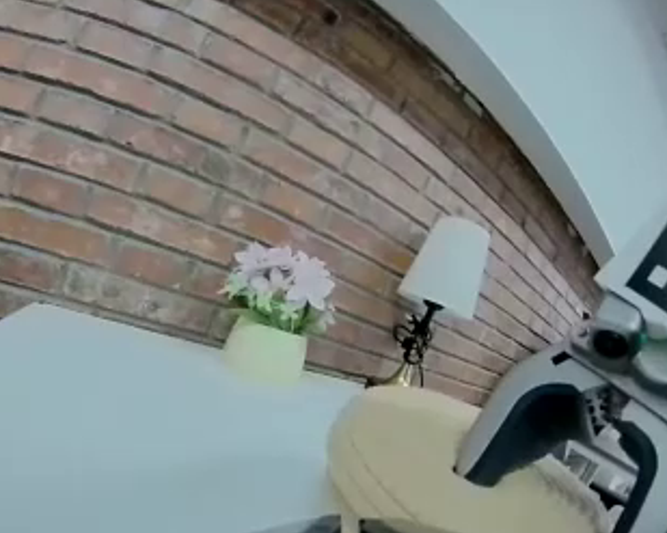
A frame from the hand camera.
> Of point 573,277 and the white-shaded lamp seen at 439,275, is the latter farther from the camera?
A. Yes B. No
B
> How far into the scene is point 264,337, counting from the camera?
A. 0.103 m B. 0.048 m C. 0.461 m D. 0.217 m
C
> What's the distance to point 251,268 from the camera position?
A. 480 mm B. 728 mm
A
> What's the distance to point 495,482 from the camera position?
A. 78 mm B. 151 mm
B
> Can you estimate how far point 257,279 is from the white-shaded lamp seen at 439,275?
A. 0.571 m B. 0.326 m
B
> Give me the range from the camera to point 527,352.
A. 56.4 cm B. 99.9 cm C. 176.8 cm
B
